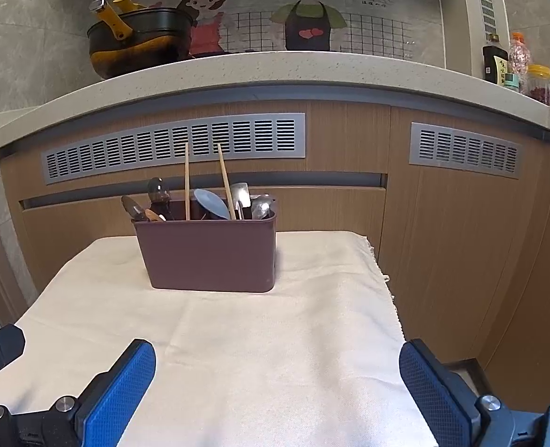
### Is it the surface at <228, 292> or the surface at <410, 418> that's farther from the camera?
The surface at <228, 292>.

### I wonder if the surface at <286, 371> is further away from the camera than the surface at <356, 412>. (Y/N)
Y.

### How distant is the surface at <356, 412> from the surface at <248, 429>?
9.1 centimeters.

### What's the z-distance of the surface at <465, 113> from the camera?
44.5 centimeters.

